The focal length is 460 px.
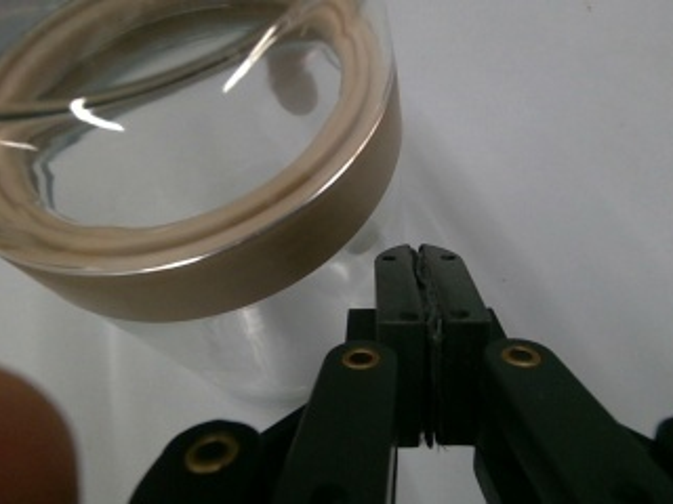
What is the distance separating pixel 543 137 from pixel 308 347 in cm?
12.5

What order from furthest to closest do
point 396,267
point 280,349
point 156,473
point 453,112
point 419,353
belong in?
point 453,112 → point 280,349 → point 396,267 → point 419,353 → point 156,473

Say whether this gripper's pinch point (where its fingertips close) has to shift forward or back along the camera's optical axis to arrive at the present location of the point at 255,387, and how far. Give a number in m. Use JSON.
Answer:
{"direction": "forward", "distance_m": 0.034}

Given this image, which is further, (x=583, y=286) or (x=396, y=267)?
(x=583, y=286)

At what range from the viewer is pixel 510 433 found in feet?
0.19

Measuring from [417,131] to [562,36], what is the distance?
9.0 cm

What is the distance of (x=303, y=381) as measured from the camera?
0.14m

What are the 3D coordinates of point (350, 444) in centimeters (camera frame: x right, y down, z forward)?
(0.2, 2.3, 5.3)

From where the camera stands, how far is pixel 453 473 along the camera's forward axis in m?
0.13

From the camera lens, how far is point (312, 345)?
0.15m

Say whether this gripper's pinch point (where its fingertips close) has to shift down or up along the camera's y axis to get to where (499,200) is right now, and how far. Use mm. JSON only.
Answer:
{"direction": "up", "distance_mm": 26}

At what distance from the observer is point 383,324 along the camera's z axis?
0.253 ft

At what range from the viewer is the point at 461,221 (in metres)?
0.17

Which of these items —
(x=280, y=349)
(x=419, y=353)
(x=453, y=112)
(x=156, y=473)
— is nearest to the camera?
(x=156, y=473)

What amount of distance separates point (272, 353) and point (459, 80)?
14.4 centimetres

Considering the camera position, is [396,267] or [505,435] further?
[396,267]

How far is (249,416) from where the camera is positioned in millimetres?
140

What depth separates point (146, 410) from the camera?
15.0 cm

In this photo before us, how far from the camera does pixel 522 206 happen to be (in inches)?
6.49

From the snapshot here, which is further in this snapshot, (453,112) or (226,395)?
(453,112)

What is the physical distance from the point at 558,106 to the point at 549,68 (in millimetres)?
24

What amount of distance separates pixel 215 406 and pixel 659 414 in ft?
0.44

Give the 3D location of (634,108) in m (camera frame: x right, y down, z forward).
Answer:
(0.124, -0.060, 0.179)

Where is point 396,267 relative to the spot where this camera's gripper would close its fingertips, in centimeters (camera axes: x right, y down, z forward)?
(-0.6, -0.3, -1.5)

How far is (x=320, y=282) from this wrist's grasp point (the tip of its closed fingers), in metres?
0.05

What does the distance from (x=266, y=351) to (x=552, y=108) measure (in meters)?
0.15

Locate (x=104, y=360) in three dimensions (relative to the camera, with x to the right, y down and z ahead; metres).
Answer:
(-0.078, 0.037, 0.162)
